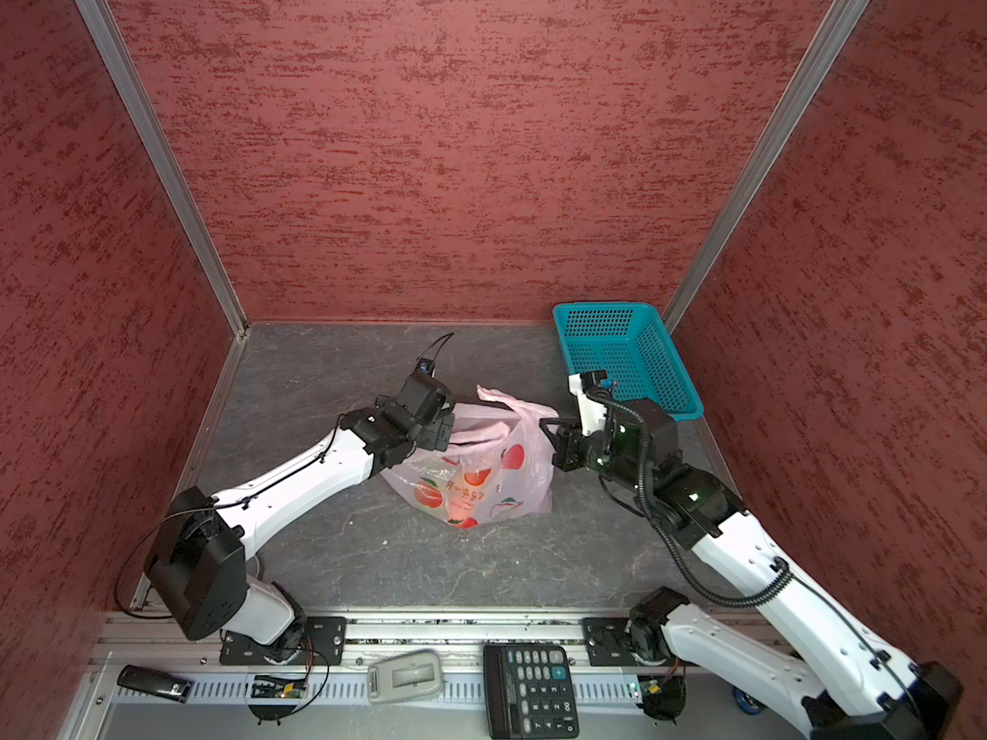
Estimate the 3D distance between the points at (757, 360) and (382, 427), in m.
0.829
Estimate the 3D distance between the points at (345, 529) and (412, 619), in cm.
20.7
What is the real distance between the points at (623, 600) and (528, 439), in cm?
34.7
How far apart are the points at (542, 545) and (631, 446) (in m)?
0.397
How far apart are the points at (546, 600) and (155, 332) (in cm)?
91.0
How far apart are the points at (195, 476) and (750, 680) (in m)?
1.009
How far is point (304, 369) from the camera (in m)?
1.136
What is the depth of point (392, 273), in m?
1.135
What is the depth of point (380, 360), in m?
1.161
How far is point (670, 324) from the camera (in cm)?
124.7
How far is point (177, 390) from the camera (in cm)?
97.7
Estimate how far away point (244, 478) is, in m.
0.946
